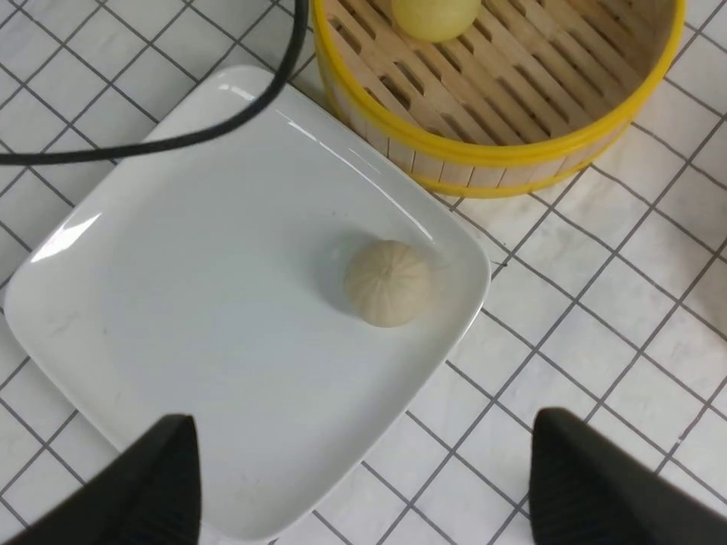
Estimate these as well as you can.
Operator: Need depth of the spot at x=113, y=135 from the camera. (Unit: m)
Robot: approximately 0.467 m
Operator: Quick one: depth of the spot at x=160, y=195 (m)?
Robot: approximately 0.447 m
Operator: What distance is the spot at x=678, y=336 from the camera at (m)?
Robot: approximately 0.425 m
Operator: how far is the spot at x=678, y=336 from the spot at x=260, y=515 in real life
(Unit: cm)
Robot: approximately 26.9 cm
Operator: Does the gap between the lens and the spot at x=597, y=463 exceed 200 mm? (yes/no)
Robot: no
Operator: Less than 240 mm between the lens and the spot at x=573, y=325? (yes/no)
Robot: no
